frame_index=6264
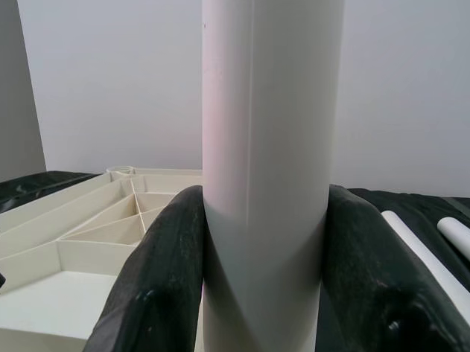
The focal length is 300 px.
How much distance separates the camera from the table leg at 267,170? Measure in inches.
2.7

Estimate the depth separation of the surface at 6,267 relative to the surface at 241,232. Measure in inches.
7.5

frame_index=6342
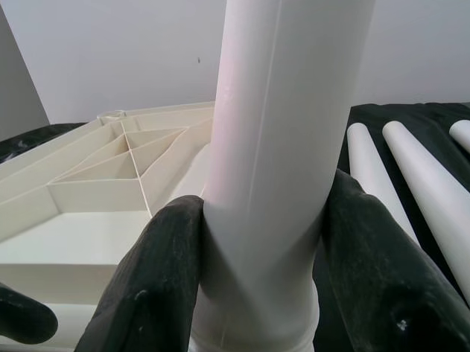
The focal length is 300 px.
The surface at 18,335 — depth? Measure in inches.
5.5

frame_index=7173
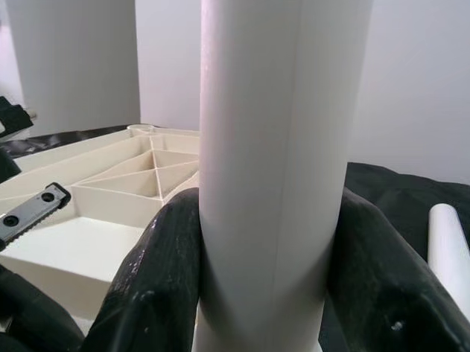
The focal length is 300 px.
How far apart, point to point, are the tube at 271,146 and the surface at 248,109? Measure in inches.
0.3

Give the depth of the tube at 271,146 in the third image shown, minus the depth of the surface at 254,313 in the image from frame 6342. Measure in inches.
-0.8

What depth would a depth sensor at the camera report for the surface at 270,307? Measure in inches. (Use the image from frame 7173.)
2.8

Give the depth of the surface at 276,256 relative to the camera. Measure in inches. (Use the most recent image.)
2.6

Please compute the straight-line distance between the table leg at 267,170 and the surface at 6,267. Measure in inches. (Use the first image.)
11.7

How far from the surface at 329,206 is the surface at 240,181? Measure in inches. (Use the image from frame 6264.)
1.0

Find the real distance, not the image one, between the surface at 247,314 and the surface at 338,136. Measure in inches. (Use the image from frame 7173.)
1.8

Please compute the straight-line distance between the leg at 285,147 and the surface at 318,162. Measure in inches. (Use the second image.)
0.4

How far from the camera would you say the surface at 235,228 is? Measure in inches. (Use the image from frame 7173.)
2.6

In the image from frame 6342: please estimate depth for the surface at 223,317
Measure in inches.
3.3

